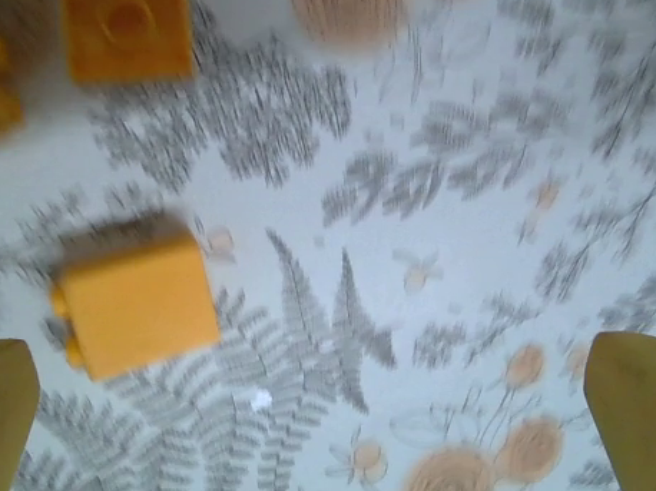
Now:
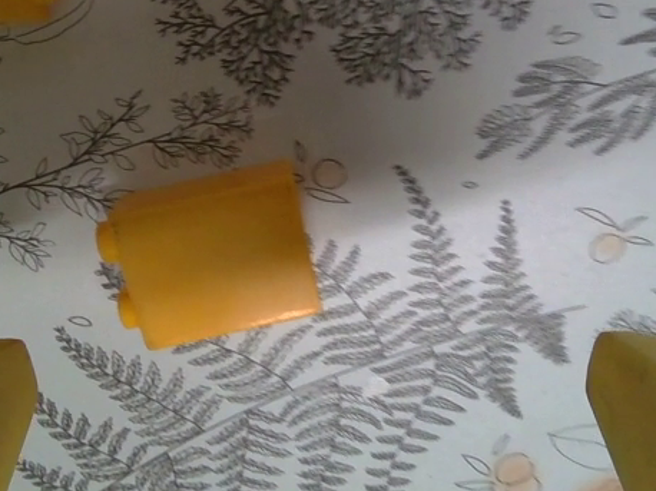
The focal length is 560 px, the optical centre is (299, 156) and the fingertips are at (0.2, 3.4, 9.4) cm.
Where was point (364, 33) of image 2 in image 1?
[243, 144]
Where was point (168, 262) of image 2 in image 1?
[107, 313]
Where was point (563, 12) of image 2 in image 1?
[371, 123]
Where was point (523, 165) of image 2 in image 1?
[354, 228]
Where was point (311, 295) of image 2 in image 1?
[213, 330]
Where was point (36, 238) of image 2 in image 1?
out of view
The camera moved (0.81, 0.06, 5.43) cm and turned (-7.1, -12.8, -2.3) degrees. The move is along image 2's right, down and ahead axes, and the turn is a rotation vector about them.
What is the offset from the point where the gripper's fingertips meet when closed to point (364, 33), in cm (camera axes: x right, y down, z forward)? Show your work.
In image 1: (243, 144)
Lens distortion: small
Without the rotation = (243, 144) rotated by (7.1, 12.8, 2.3) degrees = (371, 74)
Shift in y = 74 − 33 = 41 px
Pixels from centre = 74 − 156 = -82 px
Depth = (focal length × move down − pixels from centre × move ahead) / shift = (560 × 0.06 − (-82) × 5.43) / 41 = (33.6 − (-445.26)) / 41 = 478.86 / 41 = 11.7 cm
Right of the camera = (x − centre x) × depth / focal length = (364 − 299) × 11.7 / 560 = 1.4 cm
Down from the camera = (y − centre y) × depth / focal length = (33 − 156) × 11.7 / 560 = -2.6 cm
Offset = (right, down, depth) − fingertips = (1.4, -2.6, 11.7) − (0.2, 3.4, 9.4) = (1.2, -6.0, 2.3) cm
Is that point where the fingertips would close? no
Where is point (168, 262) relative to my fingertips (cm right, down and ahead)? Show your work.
In image 1: (107, 313)
Lens distortion: small
Without the rotation = (107, 313) rotated by (7.1, 12.8, 2.3) degrees = (238, 230)
Shift in x = 238 − 168 = 70 px
Pixels from centre = 238 − 299 = -61 px
Depth = (focal length × move right − pixels from centre × move ahead) / shift = (560 × 0.81 − (-61) × 5.43) / 70 = (453.6 − (-331.23)) / 70 = 784.83 / 70 = 11.2 cm
Right of the camera = (x − centre x) × depth / focal length = (168 − 299) × 11.2 / 560 = -2.6 cm
Down from the camera = (y − centre y) × depth / focal length = (262 − 156) × 11.2 / 560 = 2.1 cm
Offset = (right, down, depth) − fingertips = (-2.6, 2.1, 11.2) − (0.2, 3.4, 9.4) = (-2.8, -1.3, 1.8) cm
Is that point where the fingertips would close? no
